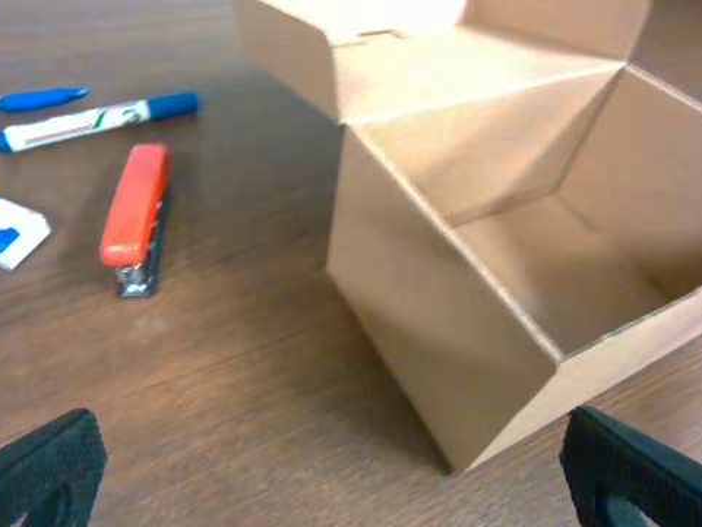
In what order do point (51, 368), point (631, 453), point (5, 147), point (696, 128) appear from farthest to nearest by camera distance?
point (5, 147)
point (696, 128)
point (51, 368)
point (631, 453)

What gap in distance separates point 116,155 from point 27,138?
5.6 cm

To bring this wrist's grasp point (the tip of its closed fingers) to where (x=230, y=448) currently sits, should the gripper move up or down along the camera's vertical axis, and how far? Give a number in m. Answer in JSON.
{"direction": "down", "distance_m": 0.049}

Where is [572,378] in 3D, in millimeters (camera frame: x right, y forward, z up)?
(76, 164, -39)

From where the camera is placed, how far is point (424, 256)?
183 mm

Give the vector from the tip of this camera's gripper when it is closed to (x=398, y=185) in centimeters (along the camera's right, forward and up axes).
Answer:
(2.2, 9.0, 6.4)

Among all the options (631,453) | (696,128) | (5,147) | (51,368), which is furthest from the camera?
(5,147)

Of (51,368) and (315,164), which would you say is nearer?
(51,368)

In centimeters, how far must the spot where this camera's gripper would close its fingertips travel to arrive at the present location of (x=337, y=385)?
14.3

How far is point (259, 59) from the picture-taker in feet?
0.88

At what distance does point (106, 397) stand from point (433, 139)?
0.666 ft

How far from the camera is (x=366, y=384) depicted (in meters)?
0.24

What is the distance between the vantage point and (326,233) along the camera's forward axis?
0.989 ft

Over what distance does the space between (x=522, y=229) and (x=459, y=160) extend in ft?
0.29

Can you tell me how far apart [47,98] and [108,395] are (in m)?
0.25

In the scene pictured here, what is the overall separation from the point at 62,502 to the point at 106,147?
302 mm

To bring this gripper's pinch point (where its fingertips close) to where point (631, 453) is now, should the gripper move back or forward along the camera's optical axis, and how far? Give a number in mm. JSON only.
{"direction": "back", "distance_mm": 19}

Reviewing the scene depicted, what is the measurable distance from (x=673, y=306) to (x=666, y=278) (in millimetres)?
156

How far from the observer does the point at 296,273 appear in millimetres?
278

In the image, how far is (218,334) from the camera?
245 millimetres

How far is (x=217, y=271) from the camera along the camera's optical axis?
272 millimetres

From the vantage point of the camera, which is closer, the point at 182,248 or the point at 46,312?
the point at 46,312

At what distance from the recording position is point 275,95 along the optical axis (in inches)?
15.52

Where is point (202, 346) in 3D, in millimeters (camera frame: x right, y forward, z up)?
(-76, 240, -42)

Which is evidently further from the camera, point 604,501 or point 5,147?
point 5,147

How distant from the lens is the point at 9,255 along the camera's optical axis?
248mm

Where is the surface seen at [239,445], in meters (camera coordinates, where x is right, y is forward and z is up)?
(-0.050, 0.212, -0.082)
